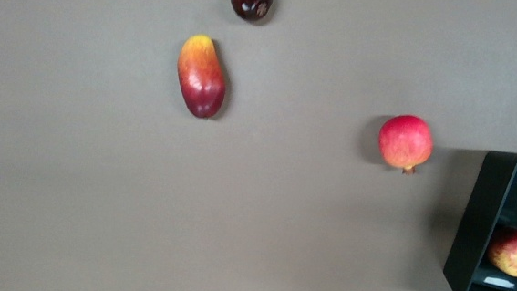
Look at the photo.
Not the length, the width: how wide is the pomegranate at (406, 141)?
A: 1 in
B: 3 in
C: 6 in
B: 3 in
